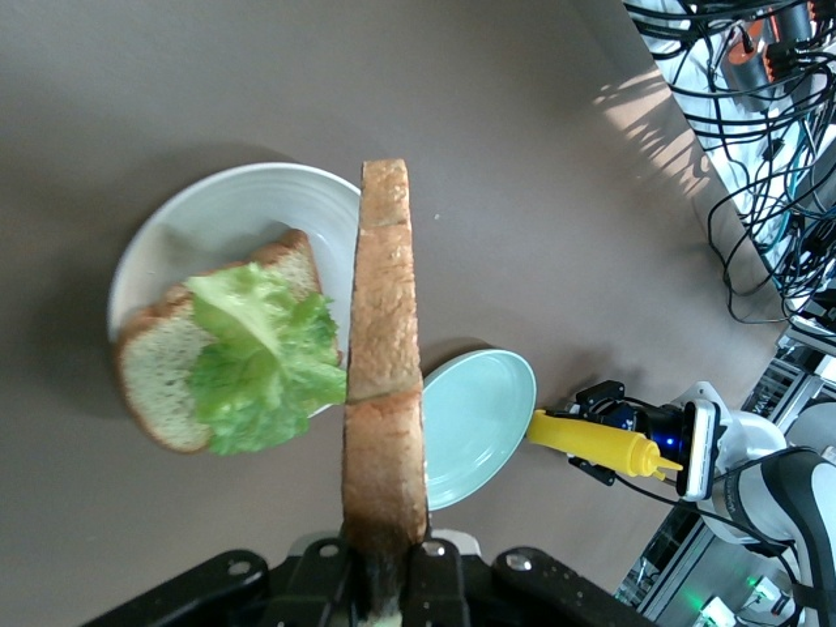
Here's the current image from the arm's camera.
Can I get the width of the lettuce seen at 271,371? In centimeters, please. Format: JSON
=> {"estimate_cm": 9.9}
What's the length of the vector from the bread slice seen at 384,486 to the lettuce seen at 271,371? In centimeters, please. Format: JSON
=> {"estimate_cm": 22.9}
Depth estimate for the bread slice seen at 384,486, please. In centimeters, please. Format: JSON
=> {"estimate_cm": 11.2}
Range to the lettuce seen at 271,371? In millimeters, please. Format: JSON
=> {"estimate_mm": 323}
